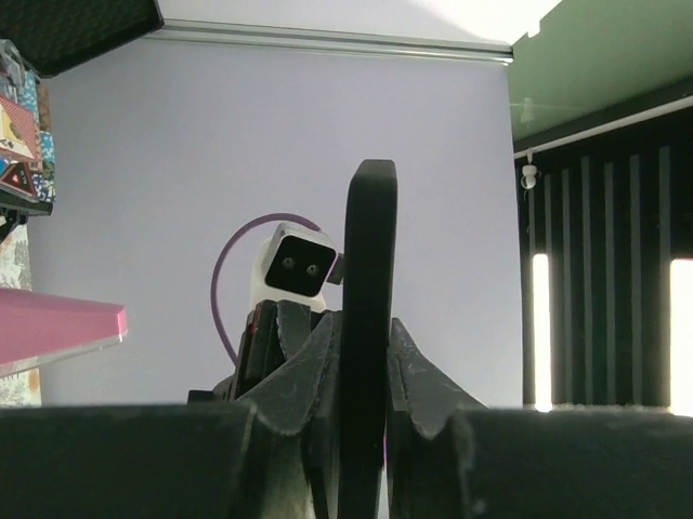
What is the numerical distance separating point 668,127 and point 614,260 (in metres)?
0.647

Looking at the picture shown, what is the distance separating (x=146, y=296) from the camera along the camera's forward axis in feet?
2.825

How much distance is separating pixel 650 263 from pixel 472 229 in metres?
1.538

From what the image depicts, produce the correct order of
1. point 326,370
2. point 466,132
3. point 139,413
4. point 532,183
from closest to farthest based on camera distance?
1. point 139,413
2. point 326,370
3. point 466,132
4. point 532,183

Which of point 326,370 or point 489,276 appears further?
point 489,276

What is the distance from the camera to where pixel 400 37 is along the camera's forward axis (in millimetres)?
936

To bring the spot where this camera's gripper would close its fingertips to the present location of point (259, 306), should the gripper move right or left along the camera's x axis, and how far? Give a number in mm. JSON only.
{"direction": "left", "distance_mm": 61}

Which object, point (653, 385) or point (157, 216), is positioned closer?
point (157, 216)

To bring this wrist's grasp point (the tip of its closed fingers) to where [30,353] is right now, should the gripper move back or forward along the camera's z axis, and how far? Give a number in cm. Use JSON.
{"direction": "forward", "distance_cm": 35.1}

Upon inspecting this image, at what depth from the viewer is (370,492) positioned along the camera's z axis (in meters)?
0.102

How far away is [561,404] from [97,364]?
2.563 m

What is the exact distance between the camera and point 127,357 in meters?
0.855

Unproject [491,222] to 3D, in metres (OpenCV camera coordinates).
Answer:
(0.316, -0.082, 1.001)

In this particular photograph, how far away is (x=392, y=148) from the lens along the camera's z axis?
37.58 inches

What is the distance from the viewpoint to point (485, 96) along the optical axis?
999 mm

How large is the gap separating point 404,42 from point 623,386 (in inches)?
81.39

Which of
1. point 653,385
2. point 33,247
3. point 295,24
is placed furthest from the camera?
point 653,385

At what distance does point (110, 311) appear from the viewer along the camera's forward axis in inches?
20.79

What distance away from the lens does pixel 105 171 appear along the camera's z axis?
2.759 ft

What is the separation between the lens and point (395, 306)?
37.83 inches

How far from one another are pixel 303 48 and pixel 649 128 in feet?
5.821

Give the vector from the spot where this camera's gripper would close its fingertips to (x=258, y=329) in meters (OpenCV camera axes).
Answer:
(-0.060, 0.023, 0.140)

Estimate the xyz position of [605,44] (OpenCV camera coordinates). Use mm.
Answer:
(871, -723, 1512)

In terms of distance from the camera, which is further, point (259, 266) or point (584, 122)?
point (584, 122)

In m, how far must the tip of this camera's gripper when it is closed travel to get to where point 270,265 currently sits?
0.176

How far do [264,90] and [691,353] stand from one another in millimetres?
1927

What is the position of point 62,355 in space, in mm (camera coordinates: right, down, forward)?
(-307, 104, 515)
